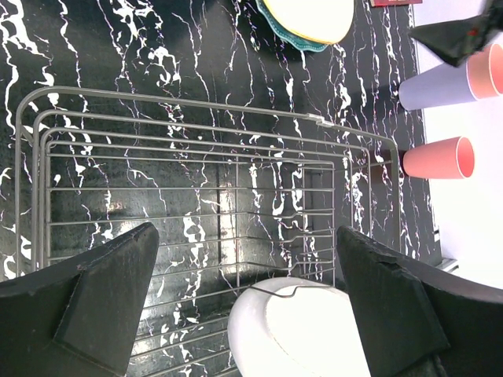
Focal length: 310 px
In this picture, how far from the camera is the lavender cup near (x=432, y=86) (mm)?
555 mm.

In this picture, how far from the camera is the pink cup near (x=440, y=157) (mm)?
546 mm.

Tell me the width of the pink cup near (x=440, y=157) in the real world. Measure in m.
0.071 m.

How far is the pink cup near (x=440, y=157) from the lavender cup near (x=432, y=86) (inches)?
5.2 in.

